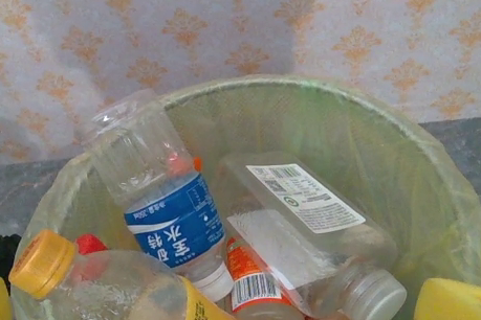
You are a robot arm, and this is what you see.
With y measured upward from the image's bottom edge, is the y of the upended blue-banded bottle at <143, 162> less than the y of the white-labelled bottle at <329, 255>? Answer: no
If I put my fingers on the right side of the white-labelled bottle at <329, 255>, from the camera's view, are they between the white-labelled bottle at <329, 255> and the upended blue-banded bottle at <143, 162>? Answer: no
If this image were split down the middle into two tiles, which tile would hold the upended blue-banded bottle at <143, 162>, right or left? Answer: left
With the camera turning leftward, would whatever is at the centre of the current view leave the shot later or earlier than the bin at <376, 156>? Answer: later
